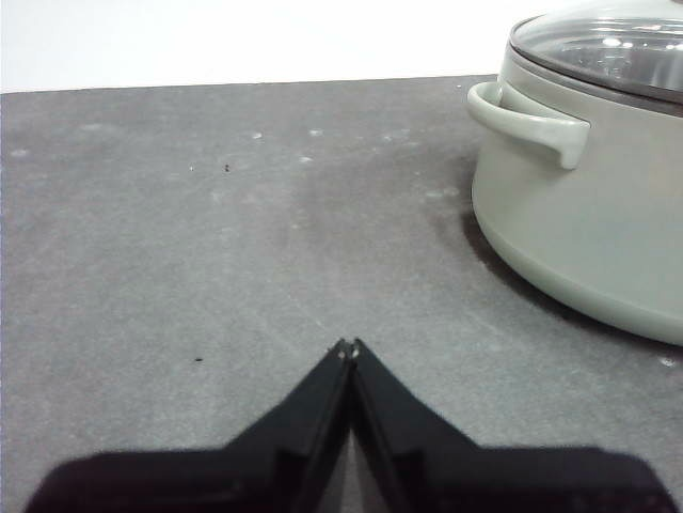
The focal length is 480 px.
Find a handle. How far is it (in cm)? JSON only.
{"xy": [549, 127], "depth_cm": 23.4}
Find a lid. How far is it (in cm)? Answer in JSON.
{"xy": [622, 45], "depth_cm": 36.0}
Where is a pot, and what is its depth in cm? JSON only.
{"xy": [577, 186], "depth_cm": 24.7}
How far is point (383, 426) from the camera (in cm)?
8.5
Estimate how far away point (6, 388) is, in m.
0.26
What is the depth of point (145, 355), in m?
0.28
